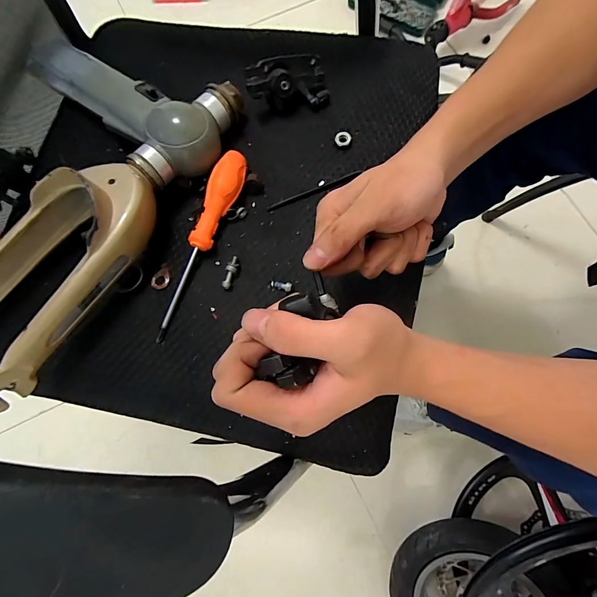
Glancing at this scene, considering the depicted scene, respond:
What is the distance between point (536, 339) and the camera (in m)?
0.733

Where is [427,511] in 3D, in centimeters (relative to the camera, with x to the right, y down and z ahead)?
(28.2, 46.7, 71.0)

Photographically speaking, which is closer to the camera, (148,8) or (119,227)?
(119,227)

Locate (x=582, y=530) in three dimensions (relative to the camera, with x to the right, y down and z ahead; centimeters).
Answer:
(33.8, 27.6, 38.0)

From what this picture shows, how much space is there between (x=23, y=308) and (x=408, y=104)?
17.65 inches

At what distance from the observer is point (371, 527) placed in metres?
0.742

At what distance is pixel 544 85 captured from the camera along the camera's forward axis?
0.807ft

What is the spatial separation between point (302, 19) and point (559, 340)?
1141 millimetres

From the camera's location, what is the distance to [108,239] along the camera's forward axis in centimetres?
29.5

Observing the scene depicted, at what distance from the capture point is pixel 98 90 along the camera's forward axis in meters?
0.369

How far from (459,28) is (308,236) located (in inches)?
37.96

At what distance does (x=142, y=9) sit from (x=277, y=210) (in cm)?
117.2

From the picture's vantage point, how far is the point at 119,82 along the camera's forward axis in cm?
37.3

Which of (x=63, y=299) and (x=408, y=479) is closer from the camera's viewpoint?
(x=63, y=299)

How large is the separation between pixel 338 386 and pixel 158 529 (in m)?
0.094

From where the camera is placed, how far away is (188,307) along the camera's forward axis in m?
0.325

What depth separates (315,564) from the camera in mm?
691

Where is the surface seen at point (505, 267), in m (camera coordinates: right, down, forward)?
(0.503, -0.075, 0.802)

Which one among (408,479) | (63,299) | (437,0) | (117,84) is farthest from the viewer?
(437,0)

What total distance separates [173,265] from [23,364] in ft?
0.479

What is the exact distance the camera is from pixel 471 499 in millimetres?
615

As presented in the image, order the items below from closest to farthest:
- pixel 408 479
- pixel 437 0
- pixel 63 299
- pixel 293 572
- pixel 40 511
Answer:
pixel 40 511
pixel 63 299
pixel 293 572
pixel 408 479
pixel 437 0

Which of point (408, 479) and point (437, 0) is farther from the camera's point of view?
point (437, 0)
